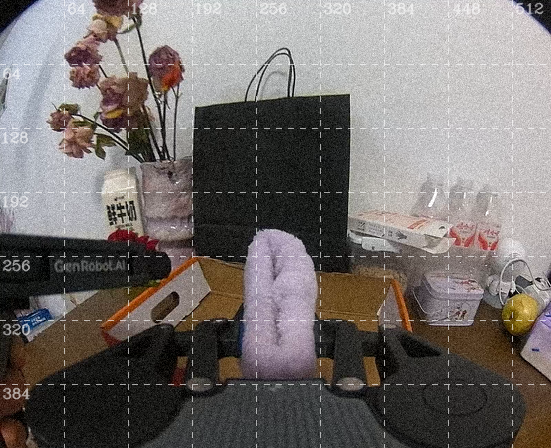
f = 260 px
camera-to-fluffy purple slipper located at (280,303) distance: 0.11 m
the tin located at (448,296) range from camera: 0.31 m
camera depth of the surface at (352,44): 0.34 m
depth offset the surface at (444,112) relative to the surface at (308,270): 0.21 m
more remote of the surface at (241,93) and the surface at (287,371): the surface at (241,93)
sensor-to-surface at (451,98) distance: 0.32 m
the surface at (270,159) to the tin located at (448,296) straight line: 0.33 m
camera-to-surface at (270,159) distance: 0.35 m
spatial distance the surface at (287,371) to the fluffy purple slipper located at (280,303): 0.03 m
